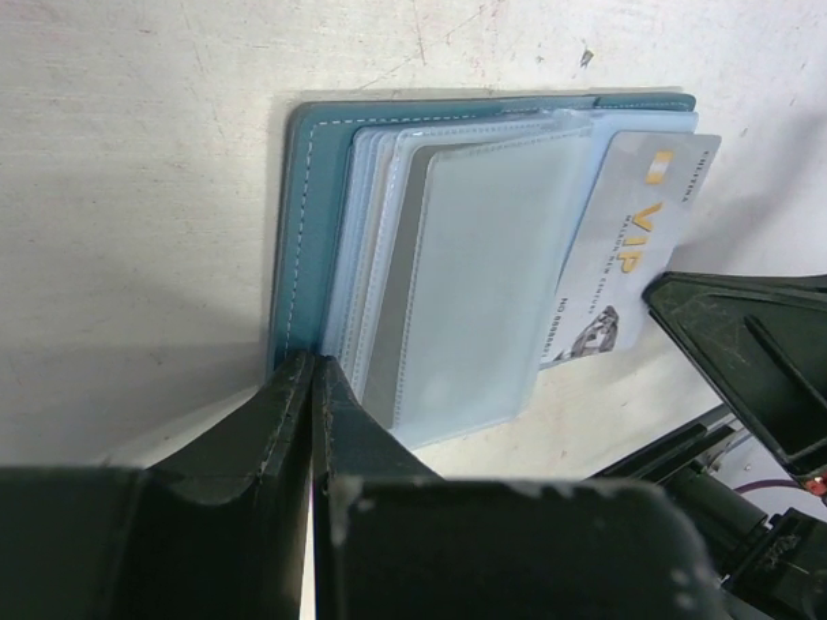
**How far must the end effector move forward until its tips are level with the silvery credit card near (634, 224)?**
2.6 inches

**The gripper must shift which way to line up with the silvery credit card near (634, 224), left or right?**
Right

